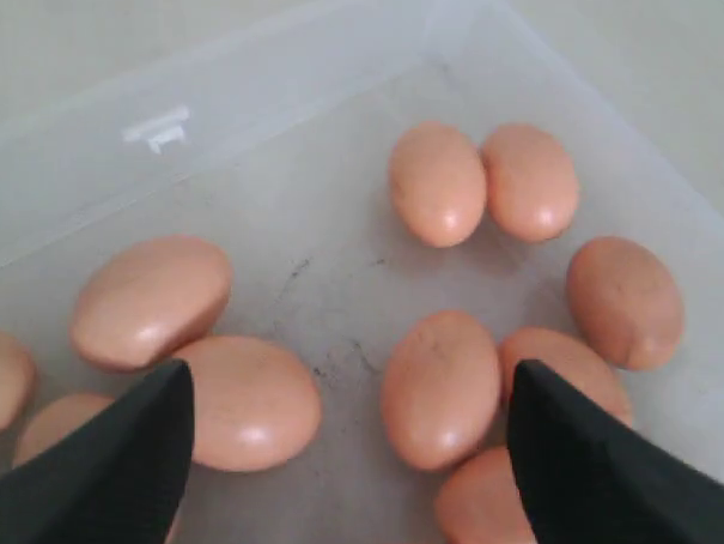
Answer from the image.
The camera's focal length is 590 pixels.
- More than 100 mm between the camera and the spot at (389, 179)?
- yes
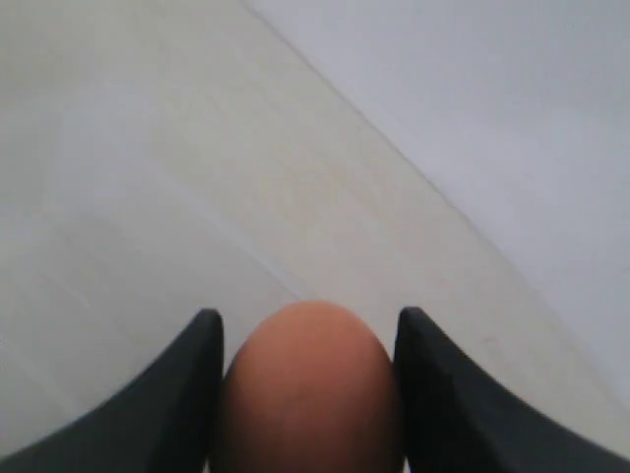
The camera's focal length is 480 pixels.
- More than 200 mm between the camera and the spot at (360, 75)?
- yes
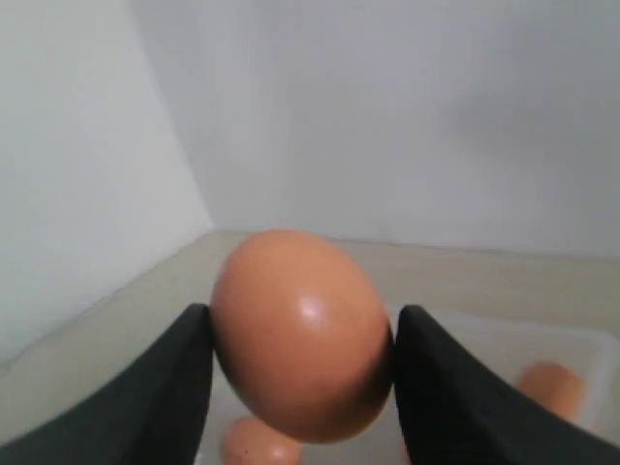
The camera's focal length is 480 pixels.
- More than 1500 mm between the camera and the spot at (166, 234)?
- no
